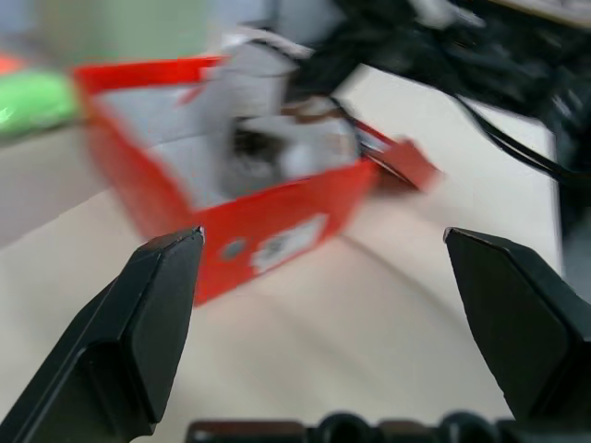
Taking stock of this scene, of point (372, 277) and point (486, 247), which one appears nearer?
point (486, 247)

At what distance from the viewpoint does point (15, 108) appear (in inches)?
13.02

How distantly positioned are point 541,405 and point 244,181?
243 millimetres

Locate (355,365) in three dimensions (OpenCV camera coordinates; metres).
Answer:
(0.037, 0.088, 0.223)

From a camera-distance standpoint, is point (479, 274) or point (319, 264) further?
point (319, 264)

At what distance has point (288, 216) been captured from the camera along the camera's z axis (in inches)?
9.36

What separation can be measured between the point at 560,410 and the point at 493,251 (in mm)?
31

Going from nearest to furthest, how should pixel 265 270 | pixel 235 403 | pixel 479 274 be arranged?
pixel 479 274 < pixel 235 403 < pixel 265 270

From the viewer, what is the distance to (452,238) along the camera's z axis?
0.329ft

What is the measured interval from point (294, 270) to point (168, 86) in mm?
210

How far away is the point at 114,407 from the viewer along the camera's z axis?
0.062 metres

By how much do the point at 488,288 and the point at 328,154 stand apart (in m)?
0.200

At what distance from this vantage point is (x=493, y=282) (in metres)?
0.080

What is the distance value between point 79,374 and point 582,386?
0.267 feet

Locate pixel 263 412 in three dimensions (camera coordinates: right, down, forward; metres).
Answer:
(-0.016, 0.102, 0.196)

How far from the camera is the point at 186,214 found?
0.187 meters

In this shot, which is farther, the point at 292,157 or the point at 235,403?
the point at 292,157

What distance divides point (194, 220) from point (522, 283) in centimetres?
14.9

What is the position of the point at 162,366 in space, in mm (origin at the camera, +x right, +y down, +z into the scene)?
(-26, 28, 71)

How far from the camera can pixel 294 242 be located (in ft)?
0.874

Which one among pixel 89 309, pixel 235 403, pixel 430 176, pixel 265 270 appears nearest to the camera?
pixel 89 309

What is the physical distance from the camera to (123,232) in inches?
11.06

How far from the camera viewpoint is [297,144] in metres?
0.274
